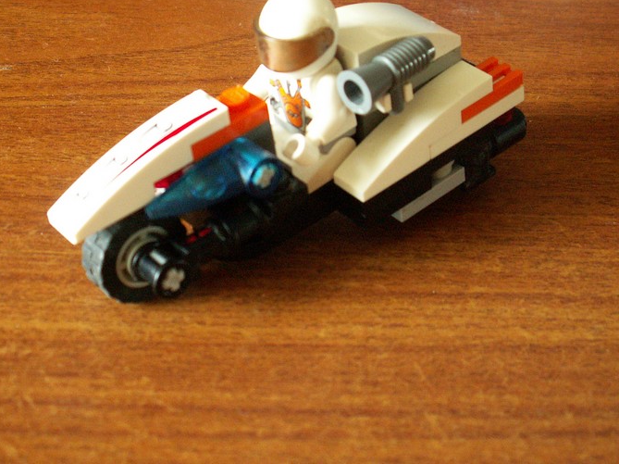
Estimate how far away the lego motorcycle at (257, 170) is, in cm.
23.7
